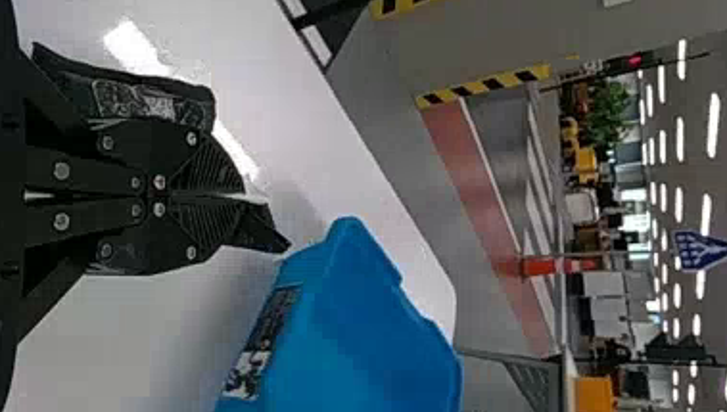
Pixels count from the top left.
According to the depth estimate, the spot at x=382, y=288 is 0.42 m from the camera.
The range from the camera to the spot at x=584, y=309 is 7.95 m.
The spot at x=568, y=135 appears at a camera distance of 8.51 m.
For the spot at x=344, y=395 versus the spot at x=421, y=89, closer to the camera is the spot at x=344, y=395.
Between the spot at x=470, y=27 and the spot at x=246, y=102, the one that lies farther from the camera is the spot at x=470, y=27.
